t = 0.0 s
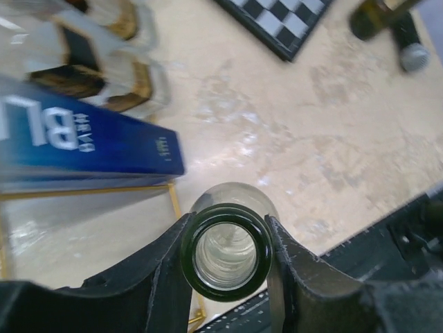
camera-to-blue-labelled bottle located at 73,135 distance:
223 millimetres
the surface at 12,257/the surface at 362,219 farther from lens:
the surface at 362,219
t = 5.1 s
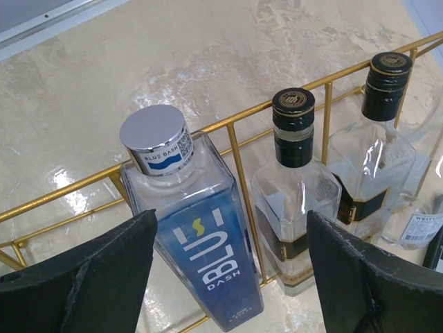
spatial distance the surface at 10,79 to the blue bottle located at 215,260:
357 millimetres
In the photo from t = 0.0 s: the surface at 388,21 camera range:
519 millimetres
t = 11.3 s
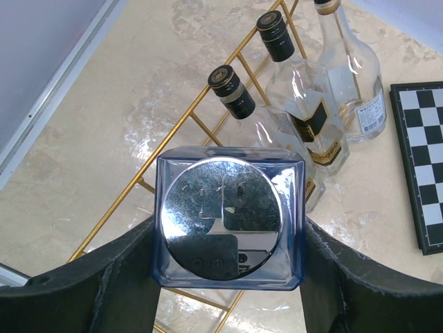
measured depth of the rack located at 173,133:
301 millimetres
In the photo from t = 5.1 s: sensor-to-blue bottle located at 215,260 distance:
217 millimetres
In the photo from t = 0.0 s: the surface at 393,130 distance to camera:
556 millimetres
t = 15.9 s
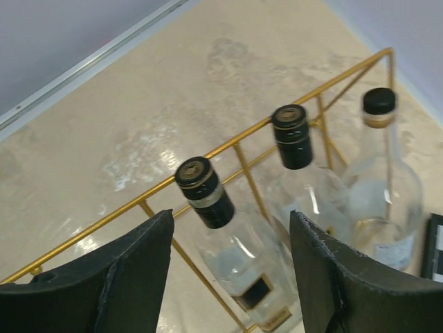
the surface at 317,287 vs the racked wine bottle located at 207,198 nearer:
the surface at 317,287
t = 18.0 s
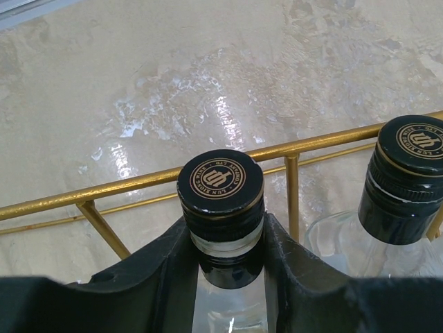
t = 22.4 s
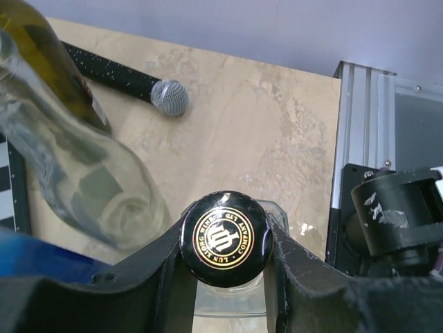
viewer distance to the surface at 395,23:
413 millimetres
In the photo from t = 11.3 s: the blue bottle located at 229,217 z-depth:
109 millimetres
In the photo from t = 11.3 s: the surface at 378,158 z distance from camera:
530 millimetres
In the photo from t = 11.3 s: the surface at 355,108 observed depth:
426 millimetres
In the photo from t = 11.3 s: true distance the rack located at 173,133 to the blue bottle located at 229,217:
205 millimetres
